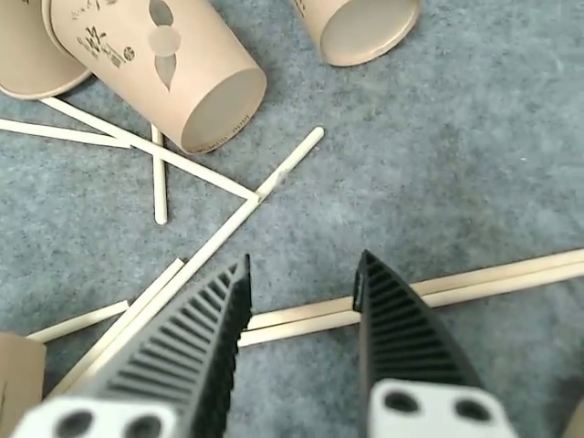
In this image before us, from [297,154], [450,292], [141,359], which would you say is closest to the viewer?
[141,359]

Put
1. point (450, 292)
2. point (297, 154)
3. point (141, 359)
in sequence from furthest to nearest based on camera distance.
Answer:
point (297, 154) > point (450, 292) > point (141, 359)

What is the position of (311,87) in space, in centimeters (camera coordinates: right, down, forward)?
(1.1, -7.3, 22.5)

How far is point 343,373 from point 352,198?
7.9 centimetres

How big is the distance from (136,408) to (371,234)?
0.441ft

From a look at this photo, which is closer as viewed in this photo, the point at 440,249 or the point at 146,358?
the point at 146,358

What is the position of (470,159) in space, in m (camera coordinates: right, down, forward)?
(0.086, -0.029, 0.198)

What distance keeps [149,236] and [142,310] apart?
3.6 centimetres

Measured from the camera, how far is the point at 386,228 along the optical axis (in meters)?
0.189

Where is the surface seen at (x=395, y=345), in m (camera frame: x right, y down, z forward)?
(0.023, 0.028, 0.092)

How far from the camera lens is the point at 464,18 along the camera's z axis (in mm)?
233

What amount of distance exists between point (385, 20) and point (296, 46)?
0.052 metres

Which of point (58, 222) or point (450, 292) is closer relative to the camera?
point (450, 292)

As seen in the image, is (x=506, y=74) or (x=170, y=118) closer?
(x=170, y=118)

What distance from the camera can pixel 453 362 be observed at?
8.6 centimetres

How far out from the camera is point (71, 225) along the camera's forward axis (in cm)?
20.6

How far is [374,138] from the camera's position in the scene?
208mm

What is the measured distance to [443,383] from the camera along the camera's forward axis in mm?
80

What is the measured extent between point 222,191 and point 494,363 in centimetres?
14.1

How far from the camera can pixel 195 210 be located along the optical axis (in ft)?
0.665

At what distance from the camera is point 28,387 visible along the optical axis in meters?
0.153

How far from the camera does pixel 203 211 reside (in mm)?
202

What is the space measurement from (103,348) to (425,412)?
15.0 cm
